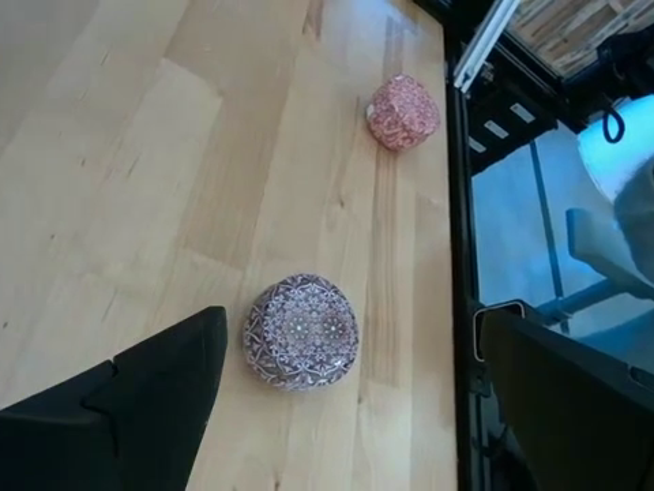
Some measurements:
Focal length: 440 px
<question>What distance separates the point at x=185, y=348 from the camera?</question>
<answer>Maybe 0.080 meters.</answer>
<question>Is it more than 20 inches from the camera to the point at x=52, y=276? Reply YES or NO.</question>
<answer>NO</answer>
